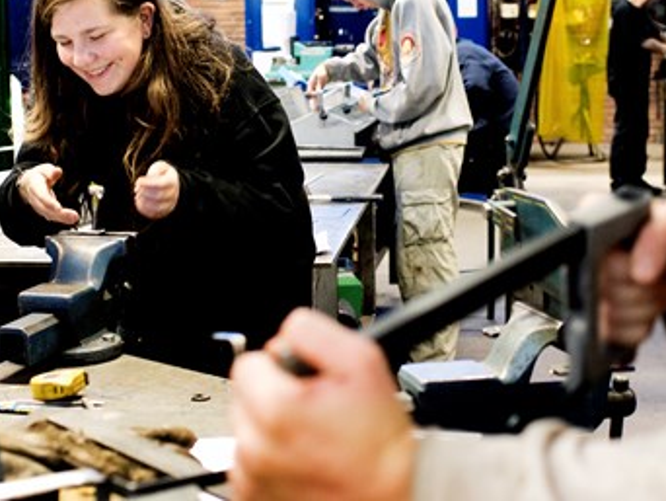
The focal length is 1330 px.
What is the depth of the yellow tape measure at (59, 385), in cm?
193.8
